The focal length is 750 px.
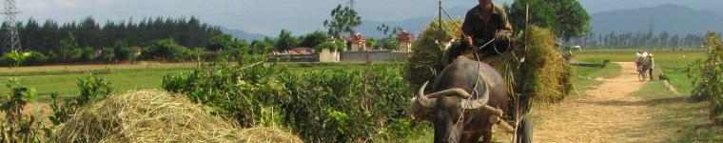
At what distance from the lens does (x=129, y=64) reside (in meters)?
70.4

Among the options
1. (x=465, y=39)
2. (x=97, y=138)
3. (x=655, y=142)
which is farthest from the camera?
(x=655, y=142)

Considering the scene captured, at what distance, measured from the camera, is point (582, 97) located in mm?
22172

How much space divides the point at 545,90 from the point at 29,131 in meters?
5.28

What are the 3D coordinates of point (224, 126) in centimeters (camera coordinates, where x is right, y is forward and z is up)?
(-128, 704, -51)

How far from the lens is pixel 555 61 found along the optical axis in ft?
28.0

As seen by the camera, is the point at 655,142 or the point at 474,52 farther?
the point at 655,142

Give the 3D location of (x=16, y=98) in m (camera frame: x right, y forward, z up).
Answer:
(-2.85, 6.21, -0.22)

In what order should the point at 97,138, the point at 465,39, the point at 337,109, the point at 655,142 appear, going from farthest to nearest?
the point at 655,142, the point at 337,109, the point at 465,39, the point at 97,138

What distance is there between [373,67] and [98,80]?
187 inches

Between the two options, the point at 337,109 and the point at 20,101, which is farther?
the point at 337,109

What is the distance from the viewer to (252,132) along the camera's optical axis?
271 inches

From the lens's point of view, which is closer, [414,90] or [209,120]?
[209,120]

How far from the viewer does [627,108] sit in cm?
1862

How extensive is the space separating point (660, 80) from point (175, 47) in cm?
5525

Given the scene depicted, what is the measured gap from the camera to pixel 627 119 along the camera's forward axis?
15.7m

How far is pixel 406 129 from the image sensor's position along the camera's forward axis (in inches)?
436

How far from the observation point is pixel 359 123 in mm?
10141

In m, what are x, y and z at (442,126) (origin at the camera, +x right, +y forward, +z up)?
(0.66, 6.09, -0.44)

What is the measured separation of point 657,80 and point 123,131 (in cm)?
3000

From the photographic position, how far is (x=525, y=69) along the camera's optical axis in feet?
26.6

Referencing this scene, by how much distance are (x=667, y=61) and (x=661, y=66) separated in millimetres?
15636

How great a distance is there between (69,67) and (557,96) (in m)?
64.0
